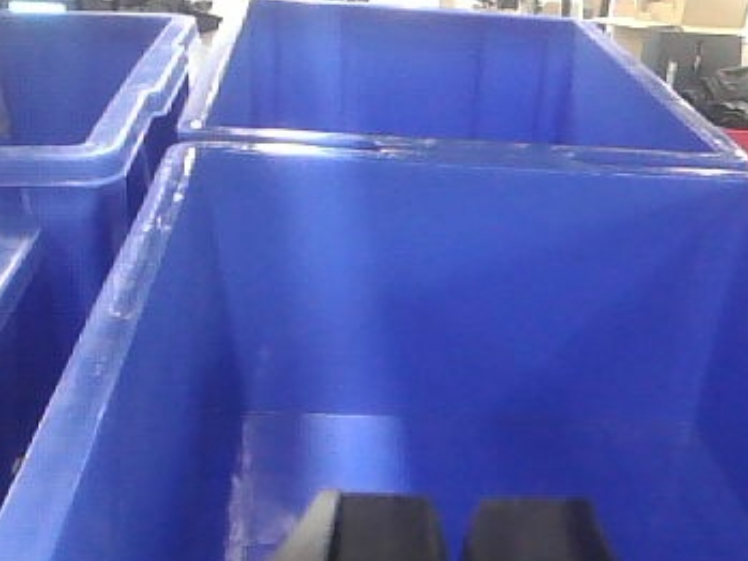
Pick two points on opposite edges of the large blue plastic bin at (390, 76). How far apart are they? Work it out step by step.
Physical span: about 34.6 cm
Opposite edges: (205, 67), (672, 92)
Apparent span = sqrt((672 - 205)^2 + (92 - 67)^2) = 468 px
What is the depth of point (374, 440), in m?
0.636
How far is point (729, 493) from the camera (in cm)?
61.1
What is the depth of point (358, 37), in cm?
101.8
